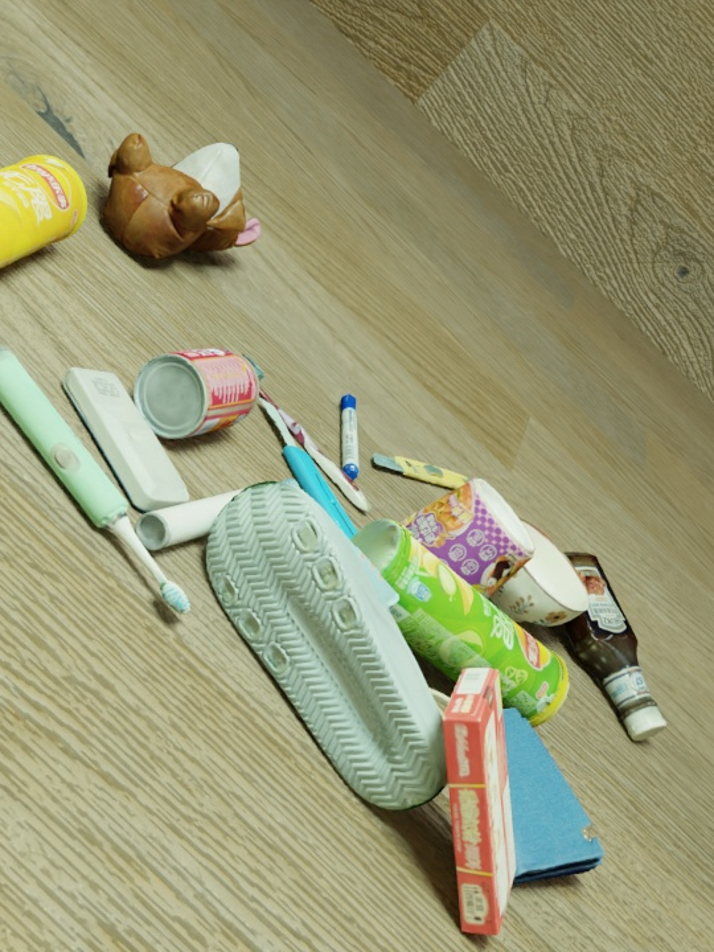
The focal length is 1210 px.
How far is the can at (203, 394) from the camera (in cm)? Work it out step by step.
Opposite edges: (133, 394), (259, 394)
True size across the line of sight ≈ 9.9 cm
Apparent size = 259 - 133 = 126 px
Depth = focal length × true size / apparent size = 1210 × 9.9 / 126 = 95.1 cm
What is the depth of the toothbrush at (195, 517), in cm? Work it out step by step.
Opposite edges: (137, 521), (238, 495)
True size across the line of sight ≈ 7.8 cm
Apparent size = √((238 - 137)² + (521 - 495)²) = 104 px
Depth = focal length × true size / apparent size = 1210 × 7.8 / 104 = 90.8 cm
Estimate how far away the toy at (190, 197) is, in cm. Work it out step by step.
Opposite edges: (101, 221), (258, 221)
True size across the line of sight ≈ 15.3 cm
Apparent size = 258 - 101 = 157 px
Depth = focal length × true size / apparent size = 1210 × 15.3 / 157 = 117.9 cm
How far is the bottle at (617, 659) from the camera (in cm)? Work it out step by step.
Opposite edges: (567, 553), (655, 734)
True size across the line of sight ≈ 20.0 cm
Apparent size = √((655 - 567)² + (734 - 553)²) = 201 px
Depth = focal length × true size / apparent size = 1210 × 20.0 / 201 = 120.4 cm
